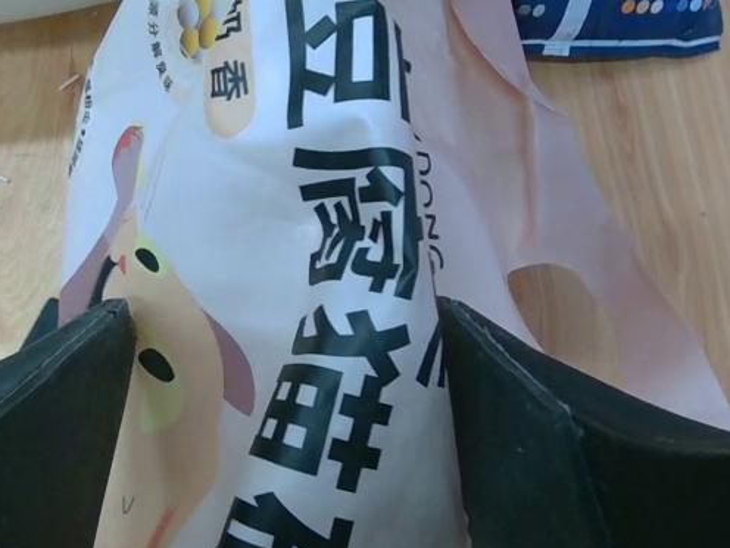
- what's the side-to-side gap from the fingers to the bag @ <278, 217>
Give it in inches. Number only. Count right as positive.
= 0.2
